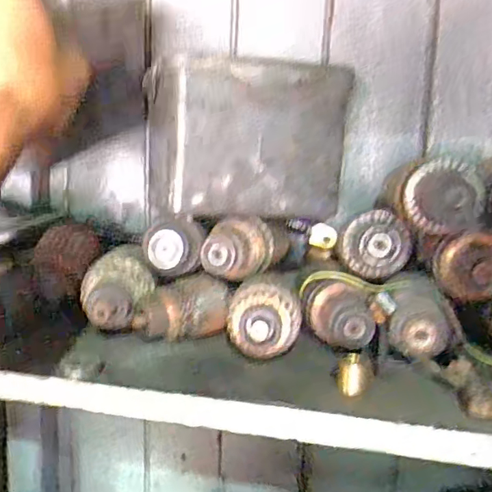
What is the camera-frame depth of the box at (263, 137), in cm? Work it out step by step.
Opposite edges: (146, 137), (344, 137)
Actual size across the view ≈ 15.5 cm
Apparent size = 344 - 146 = 198 px
Focal length ≈ 520 px
Distance = focal length * actual size / apparent size = 520 * 15.5 / 198 = 40.7 cm
